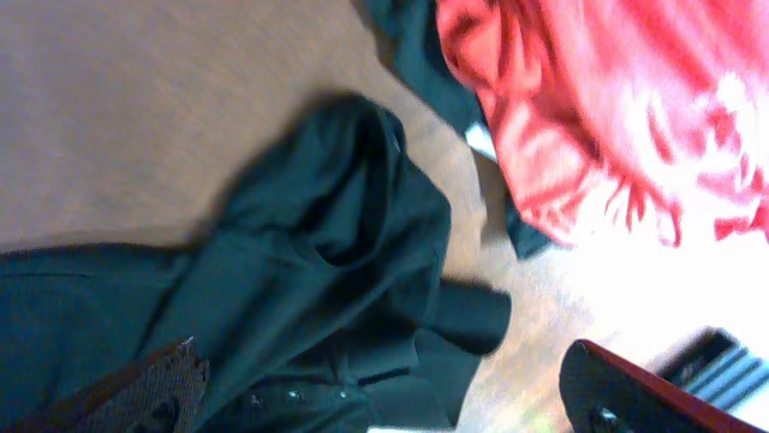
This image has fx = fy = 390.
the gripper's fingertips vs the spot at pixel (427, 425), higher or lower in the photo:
Higher.
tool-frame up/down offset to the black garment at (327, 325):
0.14 metres down.
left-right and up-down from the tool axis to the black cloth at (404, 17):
0.01 metres right, 0.08 metres up.
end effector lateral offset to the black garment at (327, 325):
0.04 metres left.
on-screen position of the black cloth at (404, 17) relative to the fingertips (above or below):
Above.
